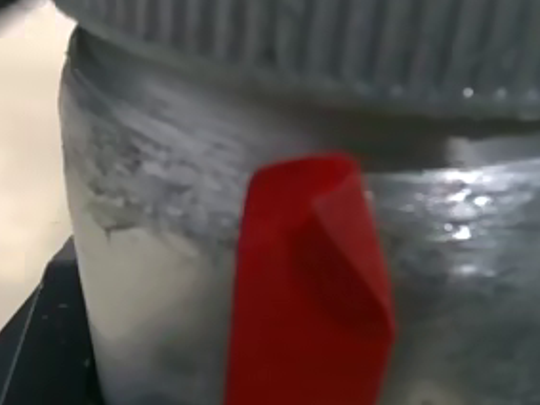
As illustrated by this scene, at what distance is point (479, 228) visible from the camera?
2.14 inches

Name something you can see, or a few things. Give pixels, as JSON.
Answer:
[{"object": "jar", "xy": [363, 365]}]

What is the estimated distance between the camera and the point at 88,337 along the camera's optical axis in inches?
2.62

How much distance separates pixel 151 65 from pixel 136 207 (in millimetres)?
11

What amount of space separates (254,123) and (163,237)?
11 millimetres

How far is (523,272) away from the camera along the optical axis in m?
0.06

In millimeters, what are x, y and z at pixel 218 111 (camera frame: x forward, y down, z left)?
(54, -6, 4)

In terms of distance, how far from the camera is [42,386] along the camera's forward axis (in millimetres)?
62

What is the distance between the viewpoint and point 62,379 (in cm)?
6.3

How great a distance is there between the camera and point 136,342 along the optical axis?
5.8cm

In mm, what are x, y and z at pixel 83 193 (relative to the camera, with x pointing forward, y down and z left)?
(59, -1, 15)

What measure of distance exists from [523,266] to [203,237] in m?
0.02

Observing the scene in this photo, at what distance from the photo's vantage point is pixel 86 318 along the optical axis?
2.69 inches

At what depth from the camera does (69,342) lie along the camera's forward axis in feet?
0.22
